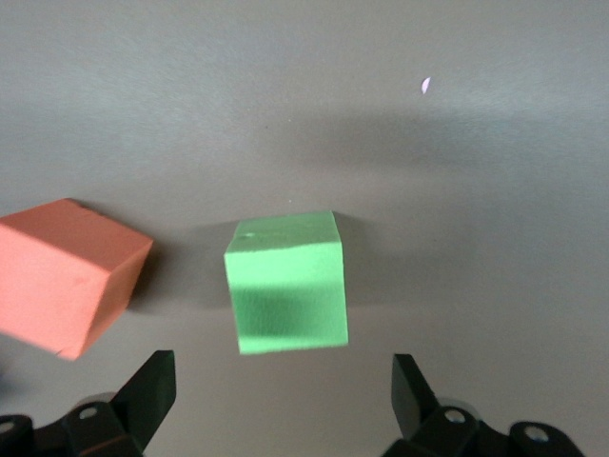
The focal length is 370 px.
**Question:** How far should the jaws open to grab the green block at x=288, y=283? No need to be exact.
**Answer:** About 6 cm.

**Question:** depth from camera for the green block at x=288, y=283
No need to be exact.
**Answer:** Looks like 19 cm.

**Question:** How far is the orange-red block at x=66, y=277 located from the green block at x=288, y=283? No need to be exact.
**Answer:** I'd say 12 cm.

